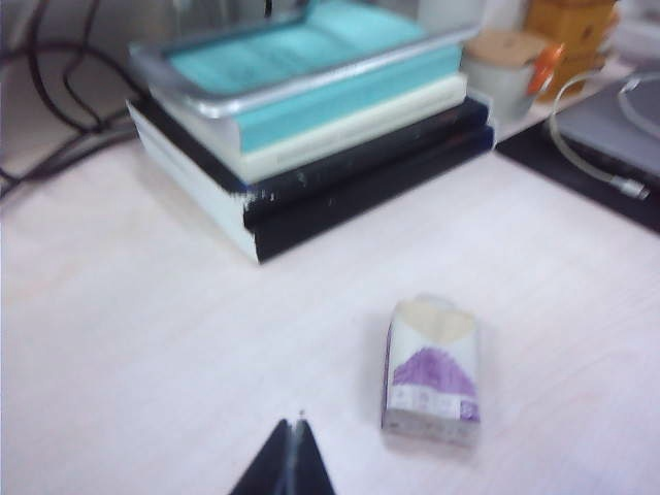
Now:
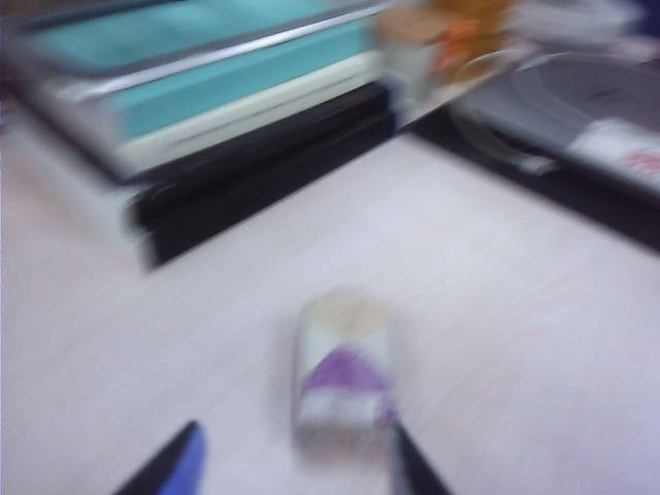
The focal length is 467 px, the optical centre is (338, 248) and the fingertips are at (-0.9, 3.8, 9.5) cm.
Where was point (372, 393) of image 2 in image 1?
[458, 393]
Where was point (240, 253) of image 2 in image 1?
[339, 253]
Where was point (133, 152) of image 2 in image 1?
[254, 160]
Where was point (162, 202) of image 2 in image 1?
[277, 204]
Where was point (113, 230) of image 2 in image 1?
[233, 226]
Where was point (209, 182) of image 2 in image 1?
[317, 189]
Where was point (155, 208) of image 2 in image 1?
[271, 209]
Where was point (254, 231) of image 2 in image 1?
[351, 235]
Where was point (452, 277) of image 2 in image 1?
[538, 293]
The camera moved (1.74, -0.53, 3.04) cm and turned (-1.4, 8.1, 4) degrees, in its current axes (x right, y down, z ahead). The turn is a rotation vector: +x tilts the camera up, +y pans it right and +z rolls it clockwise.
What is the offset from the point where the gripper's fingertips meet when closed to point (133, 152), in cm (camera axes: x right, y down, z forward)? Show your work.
Match in image 1: (254, 160)
Lens distortion: small
Corrected for the turn = (254, 160) rotated by (1.4, -8.1, -4) degrees = (176, 153)
Shift in x = 176 - 133 = 43 px
Pixels from centre = 176 - 338 = -162 px
Depth = (focal length * move right - pixels from centre * move ahead) / shift = (467 * 1.74 - (-162) * 3.04) / 43 = (812.58 - (-492.48)) / 43 = 1305.06 / 43 = 30.4 cm
Right of the camera = (x - centre x) * depth / focal length = (133 - 338) * 30.4 / 467 = -13.3 cm
Down from the camera = (y - centre y) * depth / focal length = (152 - 248) * 30.4 / 467 = -6.2 cm
From the fingertips = (right, down, depth) - fingertips = (-13.3, -6.2, 30.4) - (-0.9, 3.8, 9.5) = (-12.4, -10.0, 20.9) cm
Between the fingers? no
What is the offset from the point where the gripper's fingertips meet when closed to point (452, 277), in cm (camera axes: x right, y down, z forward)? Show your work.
Match in image 1: (538, 293)
Lens distortion: small, but the parallax is too slight for a reliable depth
Depth by eye: about 33.3 cm
Right of the camera = (x - centre x) * depth / focal length = (452 - 338) * 33.3 / 467 = 8.1 cm
Down from the camera = (y - centre y) * depth / focal length = (277 - 248) * 33.3 / 467 = 2.1 cm
From the fingertips = (right, down, depth) - fingertips = (8.1, 2.1, 33.3) - (-0.9, 3.8, 9.5) = (9.0, -1.7, 23.8) cm
Between the fingers? no
